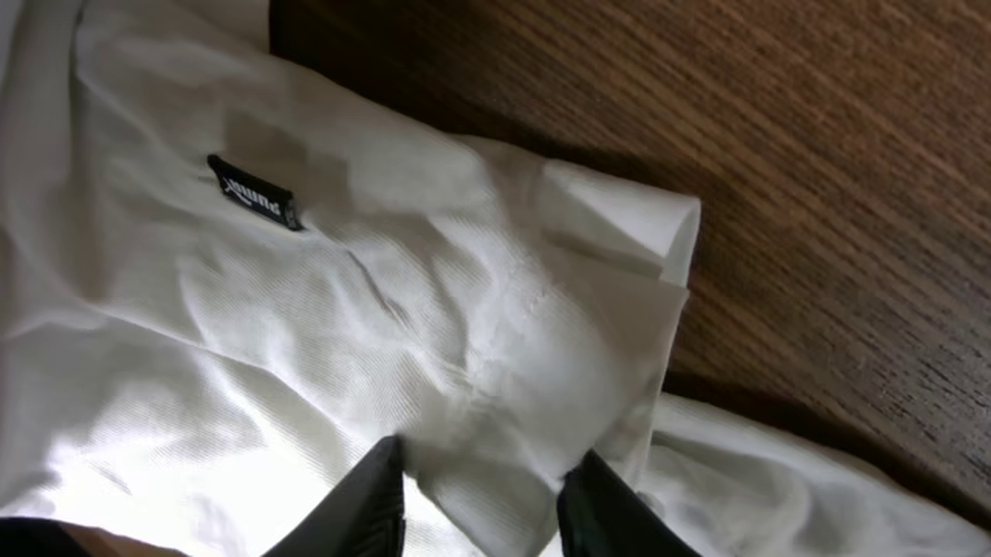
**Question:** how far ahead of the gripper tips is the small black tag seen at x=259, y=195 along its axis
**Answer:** About 1.7 cm.

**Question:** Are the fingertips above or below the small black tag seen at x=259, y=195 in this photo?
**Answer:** Below.

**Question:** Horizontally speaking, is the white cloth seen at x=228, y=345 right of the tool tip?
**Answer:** No.

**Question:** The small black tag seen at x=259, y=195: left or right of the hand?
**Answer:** Left.

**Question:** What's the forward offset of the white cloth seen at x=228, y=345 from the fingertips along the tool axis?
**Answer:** About 1.9 cm.

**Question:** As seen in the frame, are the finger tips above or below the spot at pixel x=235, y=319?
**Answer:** Below.

